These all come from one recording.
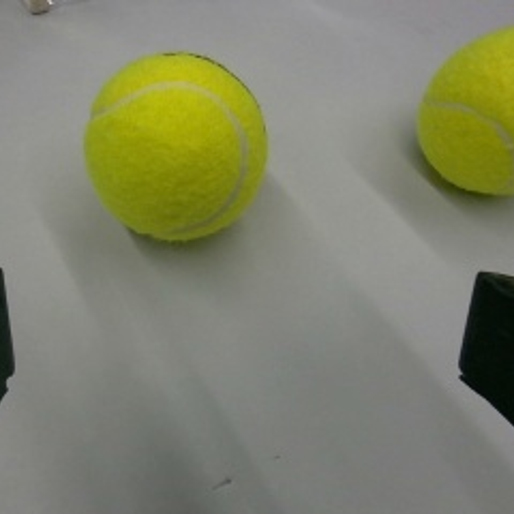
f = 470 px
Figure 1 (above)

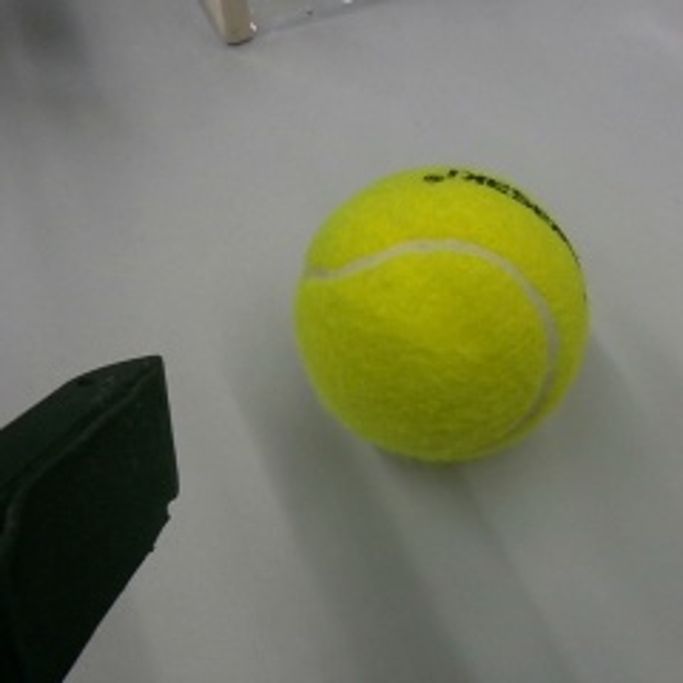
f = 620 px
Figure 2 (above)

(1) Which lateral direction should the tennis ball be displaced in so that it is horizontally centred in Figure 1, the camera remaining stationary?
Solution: Right.
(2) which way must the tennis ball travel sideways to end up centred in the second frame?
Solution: Left.
